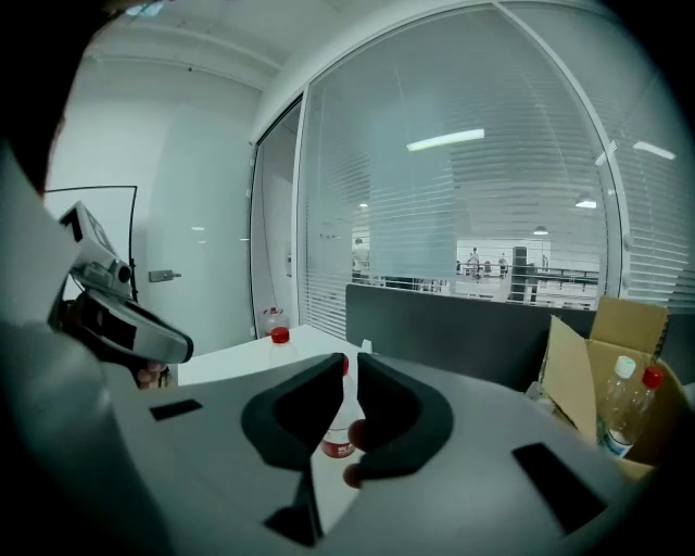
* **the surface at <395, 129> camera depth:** 49.4 centimetres
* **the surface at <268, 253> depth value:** 185.0 centimetres
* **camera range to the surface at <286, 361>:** 25.3 centimetres
